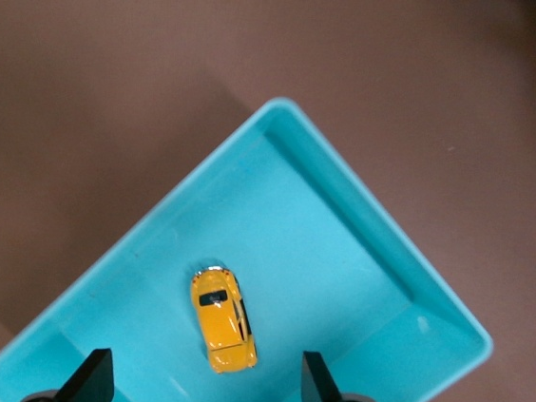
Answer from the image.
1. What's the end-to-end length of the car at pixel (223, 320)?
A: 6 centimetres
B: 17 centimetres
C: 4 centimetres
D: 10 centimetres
D: 10 centimetres
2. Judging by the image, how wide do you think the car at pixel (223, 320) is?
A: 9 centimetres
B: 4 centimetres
B: 4 centimetres
